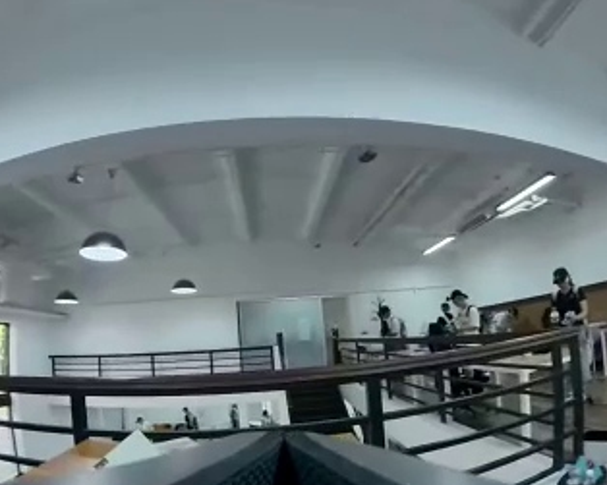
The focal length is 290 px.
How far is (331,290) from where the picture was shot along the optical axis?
6.984 metres

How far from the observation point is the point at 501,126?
1.580 m

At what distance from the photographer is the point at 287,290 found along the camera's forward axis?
688.3cm

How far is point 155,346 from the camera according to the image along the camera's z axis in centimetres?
618.6

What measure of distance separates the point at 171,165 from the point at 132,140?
282.2 cm

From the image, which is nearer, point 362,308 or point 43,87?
point 43,87

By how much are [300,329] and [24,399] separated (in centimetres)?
717.4

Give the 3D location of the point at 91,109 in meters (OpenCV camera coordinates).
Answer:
(-1.116, -0.761, 1.309)

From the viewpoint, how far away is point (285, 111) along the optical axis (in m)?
1.390

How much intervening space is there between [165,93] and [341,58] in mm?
985

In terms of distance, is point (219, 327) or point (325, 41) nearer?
point (325, 41)

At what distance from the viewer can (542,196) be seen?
4104 mm

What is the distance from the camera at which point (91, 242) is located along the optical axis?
2.622 metres

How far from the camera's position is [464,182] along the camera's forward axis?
15.561 ft

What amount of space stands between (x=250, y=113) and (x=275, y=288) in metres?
5.783

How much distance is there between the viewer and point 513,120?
5.323 feet

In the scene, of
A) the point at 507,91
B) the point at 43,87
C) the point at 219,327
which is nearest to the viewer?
the point at 43,87

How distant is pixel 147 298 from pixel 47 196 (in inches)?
136.02

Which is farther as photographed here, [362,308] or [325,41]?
[362,308]

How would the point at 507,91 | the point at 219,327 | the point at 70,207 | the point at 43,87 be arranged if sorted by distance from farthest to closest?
1. the point at 219,327
2. the point at 70,207
3. the point at 507,91
4. the point at 43,87

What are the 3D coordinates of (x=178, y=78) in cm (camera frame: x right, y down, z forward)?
(-65.1, -90.5, 141.9)

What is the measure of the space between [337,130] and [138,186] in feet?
12.328

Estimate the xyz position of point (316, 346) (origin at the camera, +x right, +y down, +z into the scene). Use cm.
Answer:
(34.1, 265.4, 707.8)
